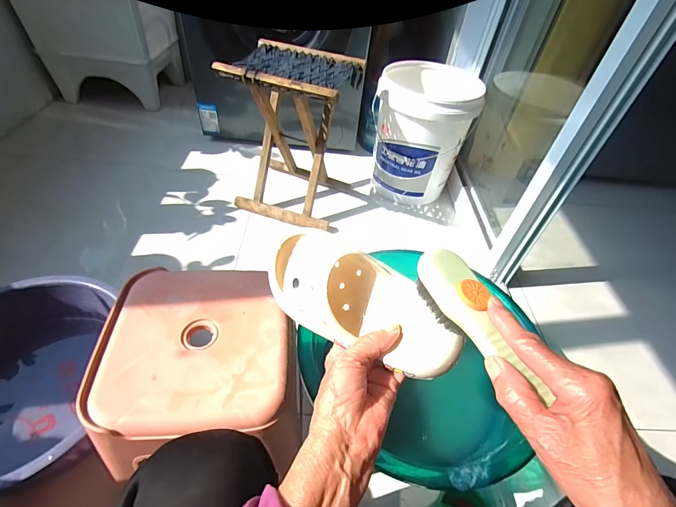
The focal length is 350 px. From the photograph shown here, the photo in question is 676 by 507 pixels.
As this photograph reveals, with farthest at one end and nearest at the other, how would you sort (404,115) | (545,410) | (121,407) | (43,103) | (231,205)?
(43,103) > (231,205) > (404,115) > (121,407) > (545,410)

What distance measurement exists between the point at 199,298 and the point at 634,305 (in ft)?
8.765

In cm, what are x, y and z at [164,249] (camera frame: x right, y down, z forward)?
(-48.0, -1.2, 97.8)

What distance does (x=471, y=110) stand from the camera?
1.000m

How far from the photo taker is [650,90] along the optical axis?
1.867 metres

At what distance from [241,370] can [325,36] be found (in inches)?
41.26

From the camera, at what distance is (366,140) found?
1.408 metres

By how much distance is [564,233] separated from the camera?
121.1 cm

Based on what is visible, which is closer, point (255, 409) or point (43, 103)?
point (255, 409)

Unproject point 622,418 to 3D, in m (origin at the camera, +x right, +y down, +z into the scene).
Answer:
(0.153, 0.089, 0.191)

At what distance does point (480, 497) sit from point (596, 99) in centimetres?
72.9

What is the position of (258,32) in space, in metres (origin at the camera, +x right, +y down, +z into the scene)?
(-0.259, -0.720, 1.152)

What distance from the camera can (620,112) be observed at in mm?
634

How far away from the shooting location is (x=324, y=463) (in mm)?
247

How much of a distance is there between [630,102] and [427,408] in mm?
652

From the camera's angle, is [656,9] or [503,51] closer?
[656,9]

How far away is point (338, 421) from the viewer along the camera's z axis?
10.36 inches

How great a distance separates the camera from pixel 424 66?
117.7 centimetres

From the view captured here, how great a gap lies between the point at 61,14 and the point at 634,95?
5.968ft

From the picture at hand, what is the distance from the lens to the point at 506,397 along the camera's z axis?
0.734ft

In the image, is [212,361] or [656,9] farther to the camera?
[656,9]

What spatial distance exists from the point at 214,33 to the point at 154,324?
1067 mm

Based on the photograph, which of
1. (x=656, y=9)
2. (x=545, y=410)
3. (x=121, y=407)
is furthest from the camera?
(x=656, y=9)
